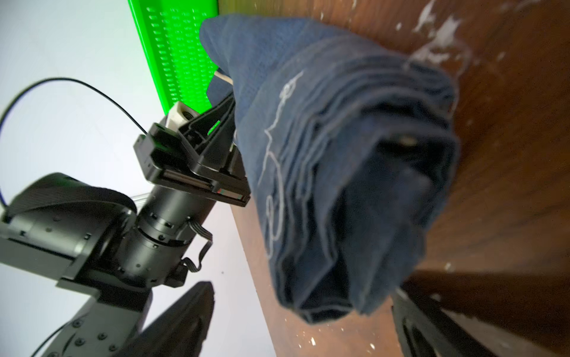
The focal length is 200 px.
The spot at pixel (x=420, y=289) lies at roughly 89 millimeters from the camera.
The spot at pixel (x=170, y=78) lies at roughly 296 millimeters from the camera.
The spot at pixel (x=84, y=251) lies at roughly 172 millimeters from the camera.
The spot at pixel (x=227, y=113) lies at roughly 191 millimeters from the camera.
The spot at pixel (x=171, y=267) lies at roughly 214 millimeters from the camera.
